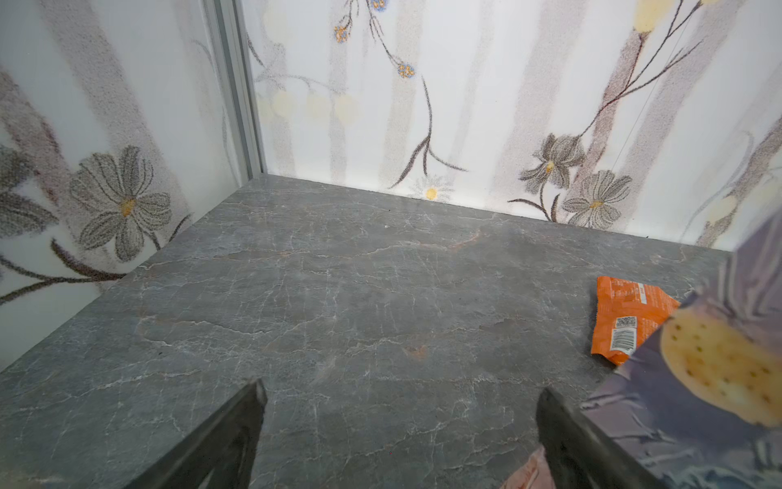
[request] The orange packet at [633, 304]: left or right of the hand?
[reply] right
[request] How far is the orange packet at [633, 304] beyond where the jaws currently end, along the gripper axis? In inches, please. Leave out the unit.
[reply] 5.9
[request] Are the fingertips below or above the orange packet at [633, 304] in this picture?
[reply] below
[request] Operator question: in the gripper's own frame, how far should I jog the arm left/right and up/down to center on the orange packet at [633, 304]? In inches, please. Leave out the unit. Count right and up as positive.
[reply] (9.1, -3.3)
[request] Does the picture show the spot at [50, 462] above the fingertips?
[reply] no
